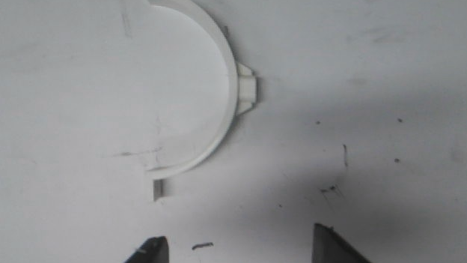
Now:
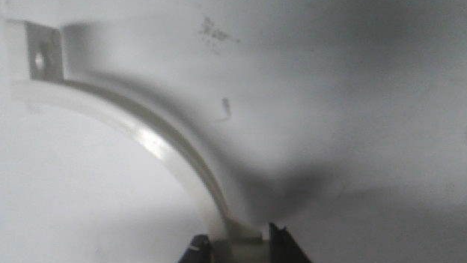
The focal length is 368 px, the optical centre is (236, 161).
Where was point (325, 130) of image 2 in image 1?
[278, 42]
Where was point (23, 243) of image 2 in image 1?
[112, 117]
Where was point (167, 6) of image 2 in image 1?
out of view
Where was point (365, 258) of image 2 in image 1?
[308, 116]
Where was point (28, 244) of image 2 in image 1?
[115, 118]
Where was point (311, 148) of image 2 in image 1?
[272, 52]
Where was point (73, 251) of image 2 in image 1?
[141, 121]
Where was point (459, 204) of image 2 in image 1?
[354, 81]
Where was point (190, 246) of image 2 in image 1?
on the gripper
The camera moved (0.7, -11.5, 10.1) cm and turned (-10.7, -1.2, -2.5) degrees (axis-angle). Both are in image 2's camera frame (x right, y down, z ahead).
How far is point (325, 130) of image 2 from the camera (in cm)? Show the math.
Same point in image 1: (278, 42)
Lens distortion: small
Corrected for the turn = (278, 42) rotated by (10.7, 1.2, 2.5) degrees = (297, -38)
Parallax in y = -38 - 130 = -168 px
Pixels from centre = -38 - 161 = -199 px
Depth = (focal length * move down - pixels from centre * move ahead) / parallax = (368 * (-11.5) - (-199) * 10.1) / (-168) = (-4232 - (-2009.9)) / (-168) = -2222.1 / (-168) = 13.2 cm
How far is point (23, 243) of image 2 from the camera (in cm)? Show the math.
Same point in image 1: (112, 117)
Lens distortion: small
Corrected for the turn = (112, 117) rotated by (10.7, 1.2, 2.5) degrees = (119, 40)
Parallax in y = 40 - 243 = -203 px
Pixels from centre = 40 - 161 = -121 px
Depth = (focal length * move down - pixels from centre * move ahead) / parallax = (368 * (-11.5) - (-121) * 10.1) / (-203) = (-4232 - (-1222.1)) / (-203) = -3009.9 / (-203) = 14.8 cm
